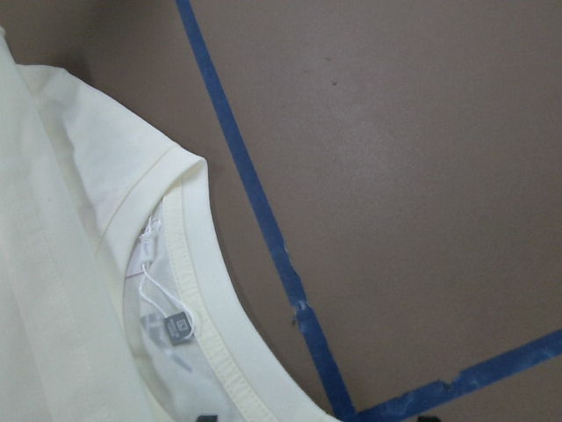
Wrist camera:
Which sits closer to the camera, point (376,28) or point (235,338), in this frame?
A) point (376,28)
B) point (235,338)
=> B
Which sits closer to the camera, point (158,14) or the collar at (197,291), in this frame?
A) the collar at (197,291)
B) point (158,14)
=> A
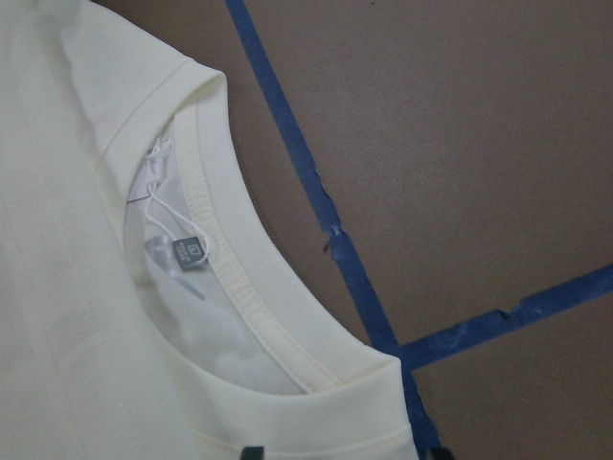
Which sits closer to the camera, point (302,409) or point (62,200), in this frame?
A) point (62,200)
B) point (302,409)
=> B
